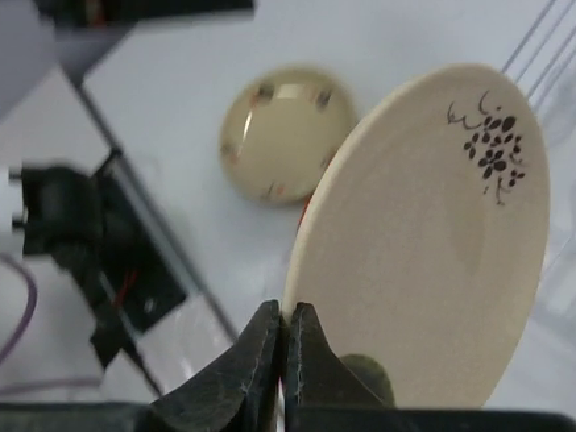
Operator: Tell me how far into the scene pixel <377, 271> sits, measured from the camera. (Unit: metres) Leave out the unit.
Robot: 0.174
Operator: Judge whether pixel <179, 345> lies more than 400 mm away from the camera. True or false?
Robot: true
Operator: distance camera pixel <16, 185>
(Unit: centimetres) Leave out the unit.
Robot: 45.2
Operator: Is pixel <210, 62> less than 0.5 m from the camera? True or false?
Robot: false
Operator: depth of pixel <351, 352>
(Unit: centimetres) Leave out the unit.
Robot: 17.5
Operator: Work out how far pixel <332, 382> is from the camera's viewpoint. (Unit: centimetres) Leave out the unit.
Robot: 8.4
